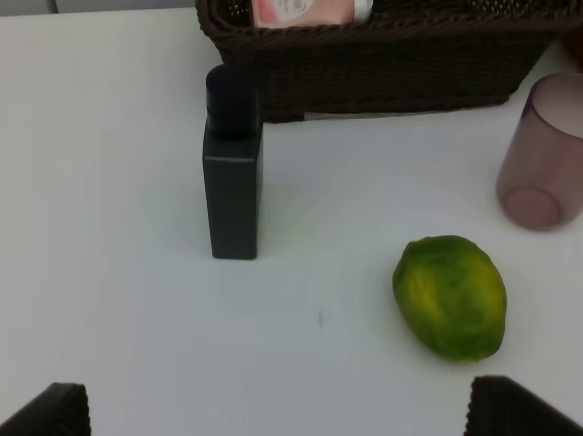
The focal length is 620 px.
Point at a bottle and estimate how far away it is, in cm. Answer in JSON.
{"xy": [232, 174], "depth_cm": 37.2}
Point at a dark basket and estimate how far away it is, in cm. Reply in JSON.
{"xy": [388, 72], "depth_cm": 50.2}
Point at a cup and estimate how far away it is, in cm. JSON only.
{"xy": [542, 154], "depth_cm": 41.7}
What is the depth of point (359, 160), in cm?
52.1
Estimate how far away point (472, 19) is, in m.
0.450
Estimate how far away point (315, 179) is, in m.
0.509
